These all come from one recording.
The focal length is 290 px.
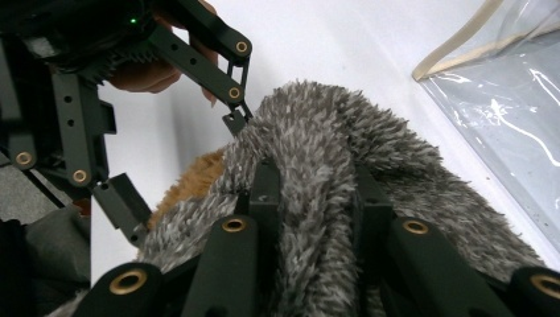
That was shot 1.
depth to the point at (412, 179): 3.8 inches
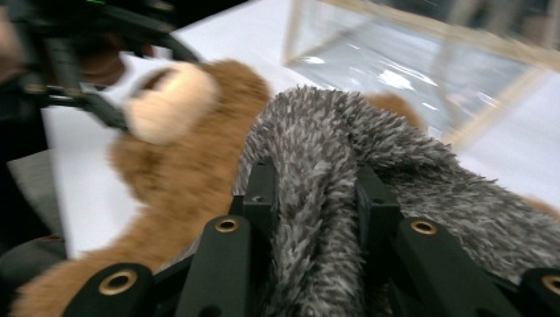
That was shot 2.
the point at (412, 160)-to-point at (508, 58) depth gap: 9.6 inches
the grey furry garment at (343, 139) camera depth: 3.8 inches
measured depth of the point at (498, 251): 3.3 inches
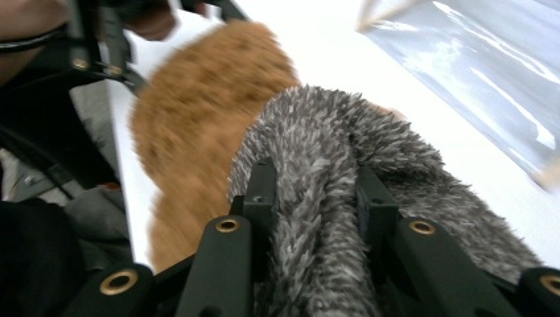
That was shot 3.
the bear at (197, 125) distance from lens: 6.7 inches
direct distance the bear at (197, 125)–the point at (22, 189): 58.5 inches
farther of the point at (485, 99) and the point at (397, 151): the point at (485, 99)
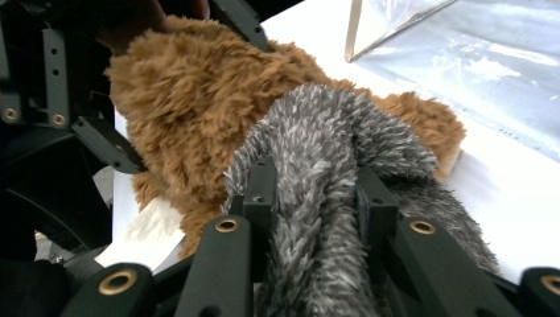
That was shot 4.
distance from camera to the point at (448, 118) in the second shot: 11.5 inches
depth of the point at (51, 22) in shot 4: 5.6 inches
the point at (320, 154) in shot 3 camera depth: 3.5 inches
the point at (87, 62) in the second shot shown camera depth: 9.6 inches
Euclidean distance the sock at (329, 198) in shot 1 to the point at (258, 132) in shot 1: 1.5 inches
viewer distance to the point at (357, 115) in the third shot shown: 4.3 inches
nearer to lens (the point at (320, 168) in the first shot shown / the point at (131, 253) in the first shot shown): the point at (320, 168) in the first shot shown
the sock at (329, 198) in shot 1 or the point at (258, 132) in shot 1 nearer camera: the sock at (329, 198) in shot 1
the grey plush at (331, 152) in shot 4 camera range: 3.5 inches
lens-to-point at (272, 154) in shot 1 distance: 3.6 inches
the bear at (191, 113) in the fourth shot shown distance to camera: 6.1 inches
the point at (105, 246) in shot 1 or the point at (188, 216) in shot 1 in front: the point at (188, 216) in shot 1
